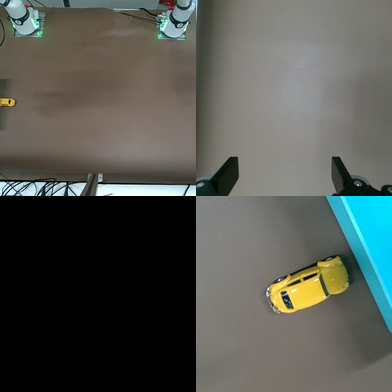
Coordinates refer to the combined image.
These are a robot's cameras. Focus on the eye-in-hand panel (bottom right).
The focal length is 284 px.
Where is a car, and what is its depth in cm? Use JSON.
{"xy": [308, 284], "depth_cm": 35.6}
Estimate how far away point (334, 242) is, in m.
0.373
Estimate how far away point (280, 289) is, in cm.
36.4
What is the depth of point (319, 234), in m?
0.368
